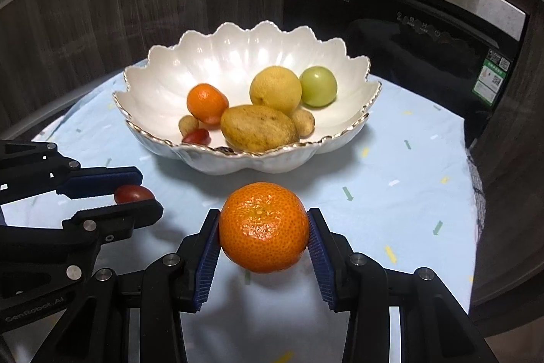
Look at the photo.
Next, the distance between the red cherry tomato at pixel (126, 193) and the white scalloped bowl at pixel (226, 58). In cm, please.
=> Approximately 26.7 centimetres.
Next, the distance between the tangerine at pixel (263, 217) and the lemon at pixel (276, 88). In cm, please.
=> Approximately 15.6 centimetres.
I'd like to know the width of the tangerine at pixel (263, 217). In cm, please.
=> Approximately 4.1 centimetres.
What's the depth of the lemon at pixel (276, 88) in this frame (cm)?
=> Approximately 22.5 centimetres.
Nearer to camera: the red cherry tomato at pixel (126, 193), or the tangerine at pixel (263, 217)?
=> The tangerine.
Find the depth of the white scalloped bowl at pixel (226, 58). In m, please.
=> Approximately 0.332 metres.
